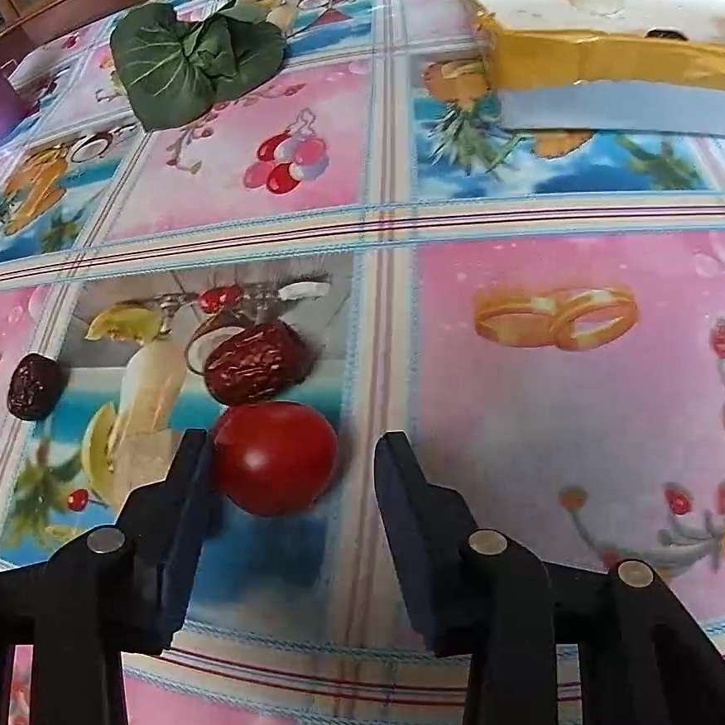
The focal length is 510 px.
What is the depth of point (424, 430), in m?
0.136
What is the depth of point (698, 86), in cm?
13.8
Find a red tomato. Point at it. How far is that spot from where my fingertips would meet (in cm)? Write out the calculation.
Where the fingertips would meet: at (295, 451), depth ≈ 12.9 cm
Red tomato: at (273, 448), depth ≈ 12.0 cm
Ahead = object depth - fingertip depth = 12.0 - 12.9 = -0.9 cm
Right of the fingertips ≈ -0.5 cm
Down from the fingertips ≈ -0.3 cm
Distance = sqrt(ahead^2 + right^2 + down^2) = sqrt((-0.9)^2 + (-0.5)^2 + (-0.3)^2) = 1.1 cm
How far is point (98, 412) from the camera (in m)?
0.175
